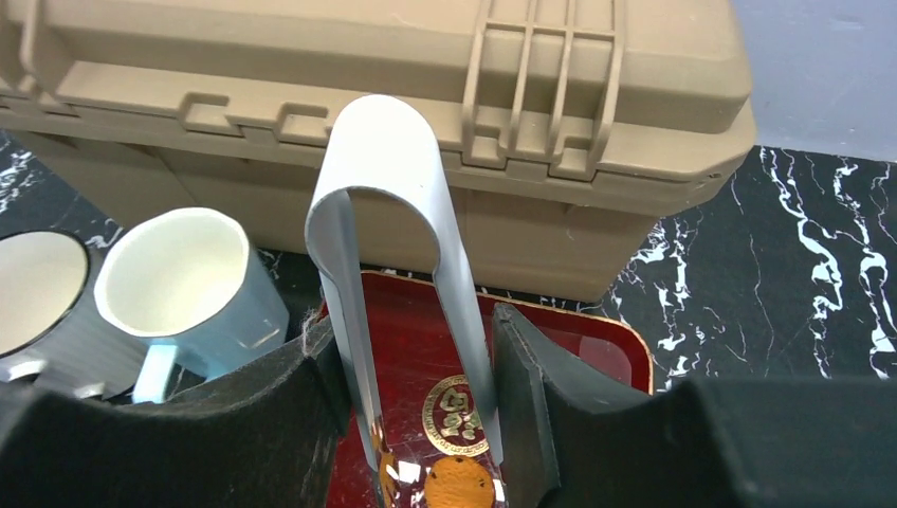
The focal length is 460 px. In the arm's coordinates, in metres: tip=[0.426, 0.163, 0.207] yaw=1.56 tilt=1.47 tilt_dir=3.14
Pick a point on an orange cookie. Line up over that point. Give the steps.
Orange cookie: at (459, 487)
Going straight down, the gripper lands at: (425, 312)
Offset right in the image ≈ 0.009 m
Offset up in the image ≈ -0.027 m
Image right, in the arm's axes = (cos(yaw), sin(yaw)) = (cos(1.56), sin(1.56)) = (0.011, 1.000)
Image up, in the arm's axes = (-sin(yaw), cos(yaw)) = (-1.000, 0.011)
Move = offset right × image right + offset up × image up = 0.009 × (0.011, 1.000) + (-0.027) × (-1.000, 0.011) = (0.027, 0.009) m
Target = tip + move = (0.426, 0.163) + (0.027, 0.009) = (0.453, 0.172) m
Length of the move = √(0.027² + 0.009²) = 0.028 m
Lined up to begin with (within 0.02 m)? 0.028 ≥ 0.02, so no
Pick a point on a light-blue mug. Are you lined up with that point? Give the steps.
Light-blue mug: at (185, 291)
Going straight down, the gripper lands at: (425, 312)
Offset right in the image ≈ -0.137 m
Offset up in the image ≈ 0.057 m
Image right, in the arm's axes = (cos(yaw), sin(yaw)) = (cos(1.56), sin(1.56)) = (0.011, 1.000)
Image up, in the arm's axes = (-sin(yaw), cos(yaw)) = (-1.000, 0.011)
Move = offset right × image right + offset up × image up = -0.137 × (0.011, 1.000) + 0.057 × (-1.000, 0.011) = (-0.059, -0.136) m
Target = tip + move = (0.426, 0.163) + (-0.059, -0.136) = (0.367, 0.027) m
Length of the move = √((-0.059)² + (-0.136)²) = 0.148 m
Lined up (within 0.02 m)? 0.148 ≥ 0.02, so no
